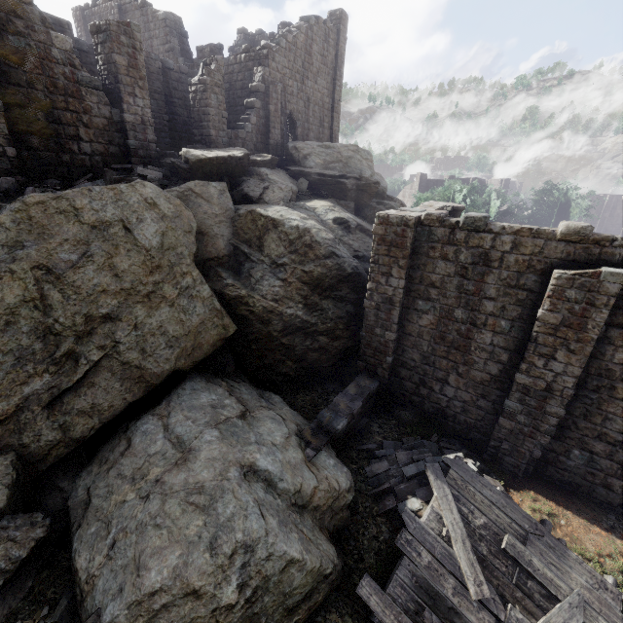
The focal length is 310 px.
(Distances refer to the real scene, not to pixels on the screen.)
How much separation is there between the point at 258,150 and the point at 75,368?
695 inches

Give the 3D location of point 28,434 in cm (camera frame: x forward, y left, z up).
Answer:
(732, 664, -289)

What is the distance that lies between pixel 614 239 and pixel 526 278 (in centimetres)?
191

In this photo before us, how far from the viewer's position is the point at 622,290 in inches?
296

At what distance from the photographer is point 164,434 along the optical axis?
322 inches

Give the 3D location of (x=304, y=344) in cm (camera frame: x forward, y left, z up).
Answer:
(1270, 30, -133)

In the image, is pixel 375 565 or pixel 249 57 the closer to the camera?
pixel 375 565

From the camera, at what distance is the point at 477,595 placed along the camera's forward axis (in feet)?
20.2

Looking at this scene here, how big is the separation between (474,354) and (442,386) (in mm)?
1738

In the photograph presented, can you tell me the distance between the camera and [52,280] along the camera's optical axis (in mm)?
8016

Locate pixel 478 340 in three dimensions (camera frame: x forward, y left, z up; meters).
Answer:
(9.77, -5.24, -0.90)

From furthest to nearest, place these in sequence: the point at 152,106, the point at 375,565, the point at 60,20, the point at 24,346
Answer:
the point at 152,106, the point at 60,20, the point at 24,346, the point at 375,565

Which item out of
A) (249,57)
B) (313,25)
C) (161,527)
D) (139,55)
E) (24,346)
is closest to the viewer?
(161,527)

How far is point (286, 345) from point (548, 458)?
30.8 feet

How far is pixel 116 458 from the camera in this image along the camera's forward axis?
7.89 m

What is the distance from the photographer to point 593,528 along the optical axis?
8.50 m

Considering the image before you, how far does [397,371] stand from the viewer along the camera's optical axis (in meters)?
11.9

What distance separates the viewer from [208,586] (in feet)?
17.4

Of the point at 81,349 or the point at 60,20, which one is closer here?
the point at 81,349

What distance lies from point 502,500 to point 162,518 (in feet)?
25.4

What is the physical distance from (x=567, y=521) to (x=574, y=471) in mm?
1478

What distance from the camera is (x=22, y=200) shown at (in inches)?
319

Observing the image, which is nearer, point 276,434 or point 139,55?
point 276,434
